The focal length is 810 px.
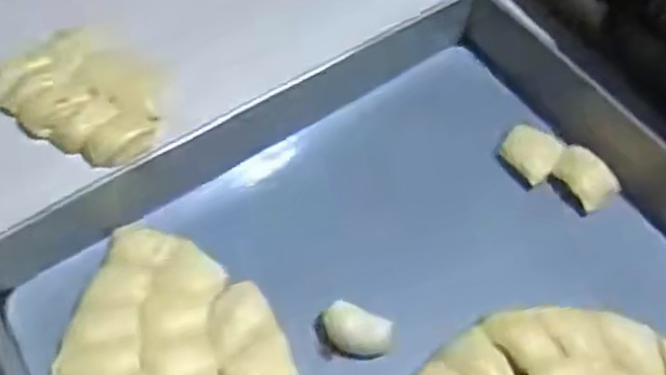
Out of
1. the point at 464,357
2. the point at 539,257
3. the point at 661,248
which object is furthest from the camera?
the point at 539,257

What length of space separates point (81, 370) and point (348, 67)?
38.1cm

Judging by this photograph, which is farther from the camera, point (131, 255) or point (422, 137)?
point (422, 137)

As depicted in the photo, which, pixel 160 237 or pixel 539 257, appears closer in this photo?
pixel 160 237

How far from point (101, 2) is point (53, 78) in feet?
0.55

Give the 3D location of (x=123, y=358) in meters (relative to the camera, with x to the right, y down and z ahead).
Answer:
(-0.136, 0.110, 0.533)

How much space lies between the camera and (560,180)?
2.058ft

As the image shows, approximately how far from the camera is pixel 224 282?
1.889ft

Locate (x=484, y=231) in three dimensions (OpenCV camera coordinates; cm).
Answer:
(13.1, 3.7, 72.1)

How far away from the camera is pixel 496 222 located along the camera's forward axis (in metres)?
0.71

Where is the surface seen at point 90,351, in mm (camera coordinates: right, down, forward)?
(-159, 106, 535)

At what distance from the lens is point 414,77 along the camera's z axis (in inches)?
28.42

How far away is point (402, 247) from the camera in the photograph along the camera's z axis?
75.4cm

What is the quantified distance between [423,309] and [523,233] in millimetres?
117

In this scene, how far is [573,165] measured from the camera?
0.63 meters

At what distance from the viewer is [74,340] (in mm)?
540

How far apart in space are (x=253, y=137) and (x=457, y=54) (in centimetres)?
22.5

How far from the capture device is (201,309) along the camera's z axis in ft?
1.83

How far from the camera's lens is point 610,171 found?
631mm

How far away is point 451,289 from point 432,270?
0.077ft

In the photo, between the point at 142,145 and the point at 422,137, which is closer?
the point at 142,145

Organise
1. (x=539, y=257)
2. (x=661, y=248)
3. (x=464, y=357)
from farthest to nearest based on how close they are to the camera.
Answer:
(x=539, y=257)
(x=661, y=248)
(x=464, y=357)

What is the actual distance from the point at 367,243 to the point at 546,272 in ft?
0.53
